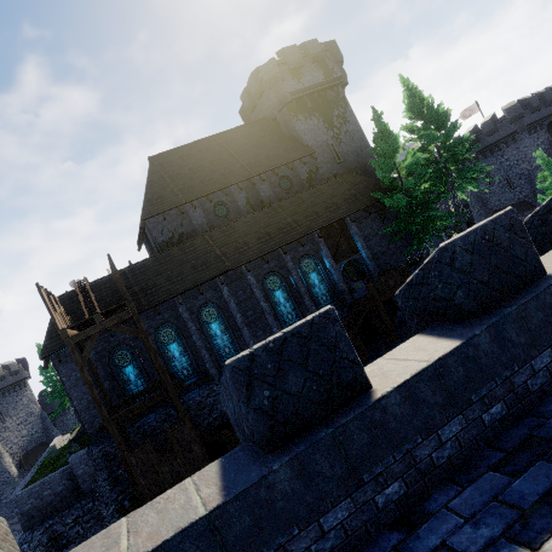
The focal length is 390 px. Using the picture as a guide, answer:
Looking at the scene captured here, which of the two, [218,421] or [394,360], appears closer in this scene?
[394,360]

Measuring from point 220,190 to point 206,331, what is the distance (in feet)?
36.9

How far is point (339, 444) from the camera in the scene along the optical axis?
3.71 m

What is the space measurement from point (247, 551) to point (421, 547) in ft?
4.80

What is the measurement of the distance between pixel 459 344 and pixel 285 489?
2418mm

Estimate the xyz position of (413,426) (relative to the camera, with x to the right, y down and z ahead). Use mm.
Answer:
(1348, 1512, 4030)

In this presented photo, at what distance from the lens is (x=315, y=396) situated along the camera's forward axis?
13.1 ft

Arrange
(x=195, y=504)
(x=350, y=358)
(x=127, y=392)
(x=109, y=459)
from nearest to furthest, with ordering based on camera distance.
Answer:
1. (x=195, y=504)
2. (x=350, y=358)
3. (x=109, y=459)
4. (x=127, y=392)

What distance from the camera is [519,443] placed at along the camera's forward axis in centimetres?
419

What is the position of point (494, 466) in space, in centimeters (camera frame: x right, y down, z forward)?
(210, 187, 401)

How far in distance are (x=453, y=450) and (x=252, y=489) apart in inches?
85.6

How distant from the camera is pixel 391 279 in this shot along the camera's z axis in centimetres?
2652

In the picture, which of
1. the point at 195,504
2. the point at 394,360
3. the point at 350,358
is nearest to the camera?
the point at 195,504

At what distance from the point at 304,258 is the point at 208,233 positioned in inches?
277

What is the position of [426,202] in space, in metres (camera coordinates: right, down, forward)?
(10.04, -4.96, 27.88)

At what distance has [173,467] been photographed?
16030 millimetres

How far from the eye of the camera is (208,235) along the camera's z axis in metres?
27.1

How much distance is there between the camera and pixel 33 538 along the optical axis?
58.9ft

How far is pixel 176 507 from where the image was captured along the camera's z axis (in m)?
3.47

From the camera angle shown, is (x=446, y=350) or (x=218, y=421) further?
(x=218, y=421)

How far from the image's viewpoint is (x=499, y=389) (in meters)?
4.51

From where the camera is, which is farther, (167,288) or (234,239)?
(234,239)

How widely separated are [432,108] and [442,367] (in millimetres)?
30062
